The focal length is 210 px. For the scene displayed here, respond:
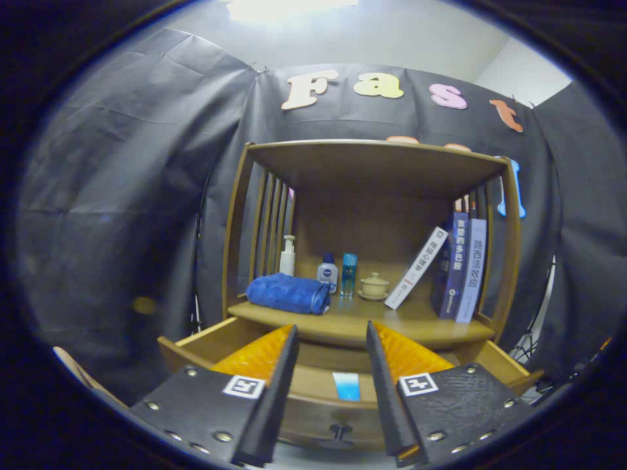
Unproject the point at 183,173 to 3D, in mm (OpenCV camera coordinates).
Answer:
(-488, -261, 656)

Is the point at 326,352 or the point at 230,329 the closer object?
the point at 230,329

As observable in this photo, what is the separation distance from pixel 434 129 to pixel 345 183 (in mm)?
539

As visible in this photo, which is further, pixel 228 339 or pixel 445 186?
pixel 445 186

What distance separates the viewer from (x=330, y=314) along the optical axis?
42.0 centimetres

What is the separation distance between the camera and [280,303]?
0.413 m

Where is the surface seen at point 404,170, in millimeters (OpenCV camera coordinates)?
(204, -172, 437)

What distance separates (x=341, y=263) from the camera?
673 mm

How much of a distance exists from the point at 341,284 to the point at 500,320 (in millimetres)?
430

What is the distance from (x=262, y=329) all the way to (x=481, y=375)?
49.3 cm

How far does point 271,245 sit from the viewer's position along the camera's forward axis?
1.915 feet

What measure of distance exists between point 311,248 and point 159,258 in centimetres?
54.1

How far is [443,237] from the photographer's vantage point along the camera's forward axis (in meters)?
0.430

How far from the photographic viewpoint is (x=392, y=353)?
0.094 m

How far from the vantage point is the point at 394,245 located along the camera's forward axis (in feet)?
2.084

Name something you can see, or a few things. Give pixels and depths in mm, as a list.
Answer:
- open drawer (317, 384): 288 mm
- countertop (362, 320): 391 mm
- wooden cabinet (368, 162): 430 mm

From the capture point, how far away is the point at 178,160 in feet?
2.036

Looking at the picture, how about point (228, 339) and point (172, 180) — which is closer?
point (228, 339)
